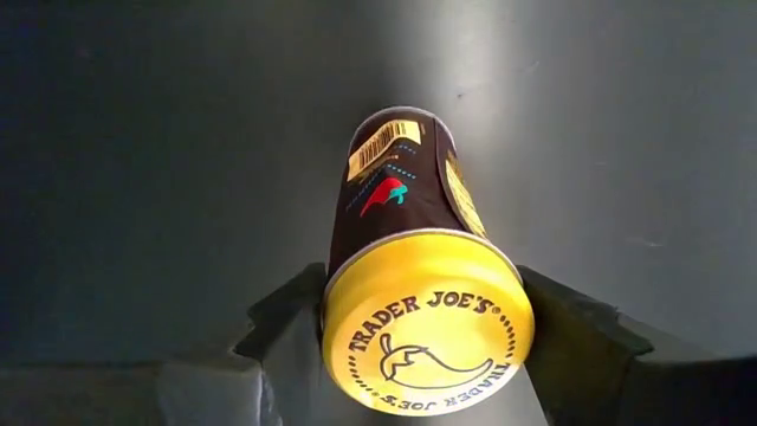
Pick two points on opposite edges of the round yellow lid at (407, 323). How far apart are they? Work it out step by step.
True size ≈ 4.5 cm
Endpoints: (324, 323), (532, 323)
Size in pixels = 532 - 324 = 208 px
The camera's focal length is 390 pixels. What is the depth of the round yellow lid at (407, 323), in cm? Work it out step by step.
Distance = focal length * true size / size in pixels = 390 * 4.5 / 208 = 8.4 cm
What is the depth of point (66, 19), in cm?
18.2
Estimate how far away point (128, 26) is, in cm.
18.2
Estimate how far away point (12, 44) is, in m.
0.186
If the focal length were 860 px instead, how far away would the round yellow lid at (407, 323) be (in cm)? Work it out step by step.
Distance = focal length * true size / size in pixels = 860 * 4.5 / 208 = 18.6 cm
